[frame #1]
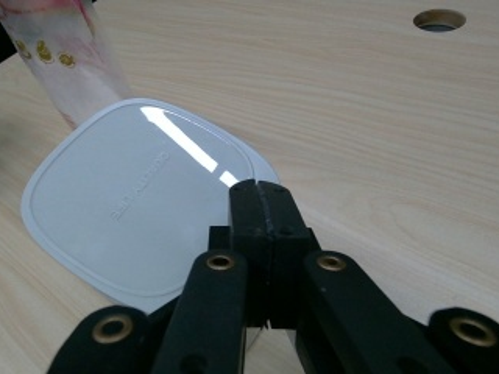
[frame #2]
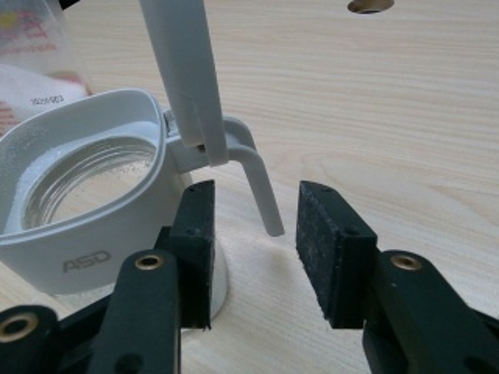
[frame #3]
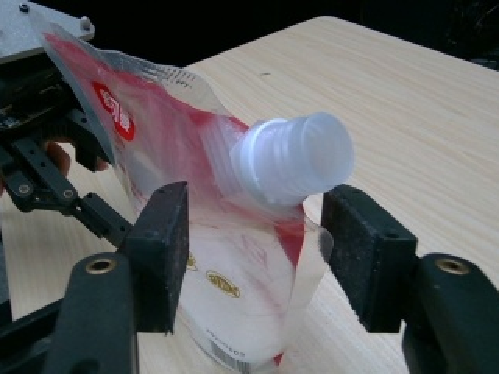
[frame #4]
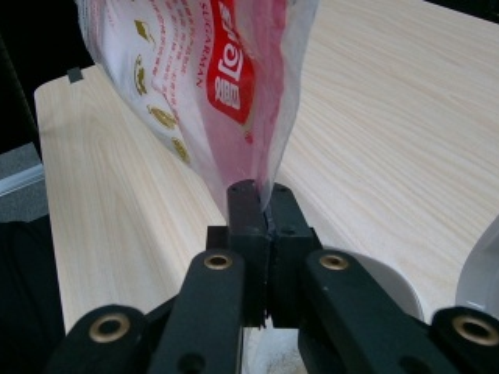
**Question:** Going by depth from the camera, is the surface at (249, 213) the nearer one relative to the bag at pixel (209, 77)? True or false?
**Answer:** true

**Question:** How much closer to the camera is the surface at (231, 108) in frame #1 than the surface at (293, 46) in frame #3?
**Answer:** 21.3 cm

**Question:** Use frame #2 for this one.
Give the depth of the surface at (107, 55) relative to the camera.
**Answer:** ~43.2 cm

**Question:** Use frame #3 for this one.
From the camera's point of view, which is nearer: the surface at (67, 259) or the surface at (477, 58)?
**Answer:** the surface at (67, 259)

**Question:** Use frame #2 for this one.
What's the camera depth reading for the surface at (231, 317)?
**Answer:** ~17.8 cm

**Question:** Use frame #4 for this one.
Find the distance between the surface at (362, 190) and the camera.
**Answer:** ~30.2 cm

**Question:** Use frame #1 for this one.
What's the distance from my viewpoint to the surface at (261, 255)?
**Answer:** ~8.1 cm

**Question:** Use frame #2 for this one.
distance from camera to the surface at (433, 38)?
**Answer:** ~32.4 cm

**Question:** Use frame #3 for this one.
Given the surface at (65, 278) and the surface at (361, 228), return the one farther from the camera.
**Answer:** the surface at (65, 278)

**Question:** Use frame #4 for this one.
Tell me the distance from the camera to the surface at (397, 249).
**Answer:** ~26.1 cm

